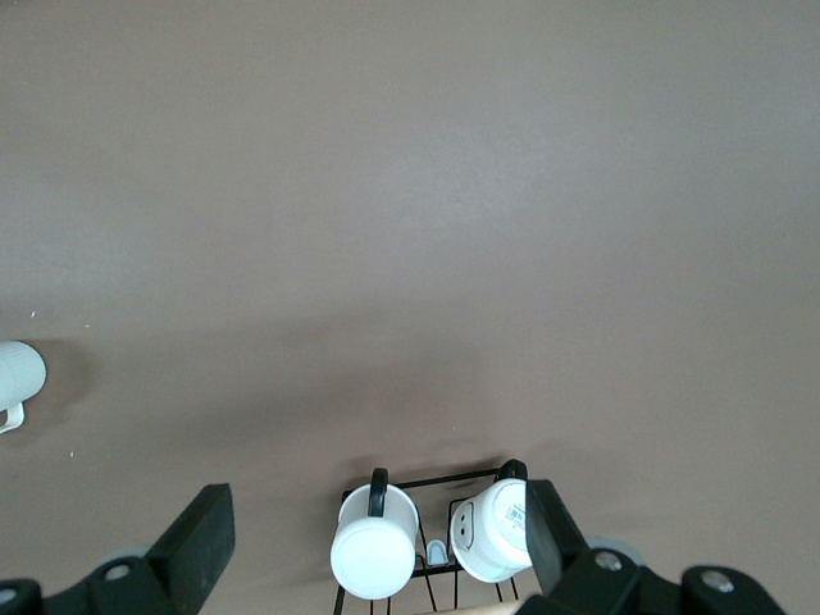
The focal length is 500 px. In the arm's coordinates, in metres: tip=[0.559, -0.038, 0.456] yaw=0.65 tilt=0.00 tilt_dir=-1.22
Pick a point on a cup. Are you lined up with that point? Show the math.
Cup: at (374, 543)
Where the gripper would land: (401, 313)
Gap right in the image ≈ -0.028 m
Gap up in the image ≈ -0.216 m
Image right, in the arm's axes = (cos(yaw), sin(yaw)) = (cos(0.65), sin(0.65)) = (0.796, 0.605)
Image up, in the arm's axes = (-sin(yaw), cos(yaw)) = (-0.605, 0.796)
Move = gap right × image right + gap up × image up = -0.028 × (0.796, 0.605) + (-0.216) × (-0.605, 0.796) = (0.108, -0.189) m
Goal = tip + move = (0.559, -0.038) + (0.108, -0.189) = (0.667, -0.227) m
Length of the move = √(0.108² + (-0.189)²) = 0.218 m
Lined up (within 0.02 m)? 0.218 ≥ 0.02, so no
